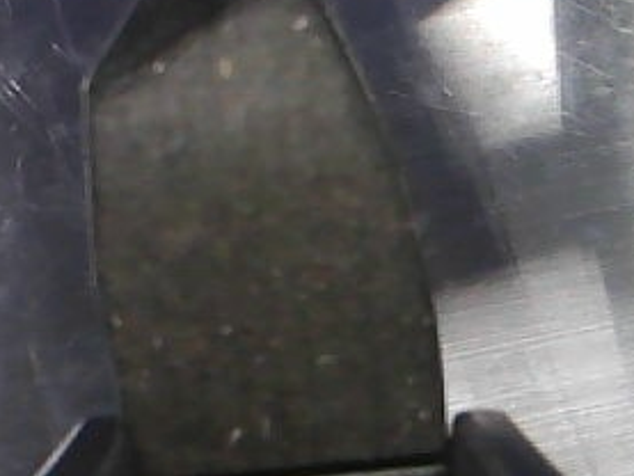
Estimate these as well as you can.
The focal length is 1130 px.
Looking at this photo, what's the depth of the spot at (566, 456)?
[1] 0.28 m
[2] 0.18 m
[1]
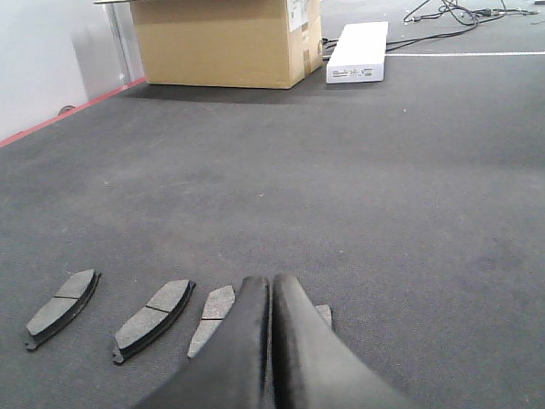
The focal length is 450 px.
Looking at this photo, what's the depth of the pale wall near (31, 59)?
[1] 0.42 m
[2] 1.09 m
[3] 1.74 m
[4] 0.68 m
[2]
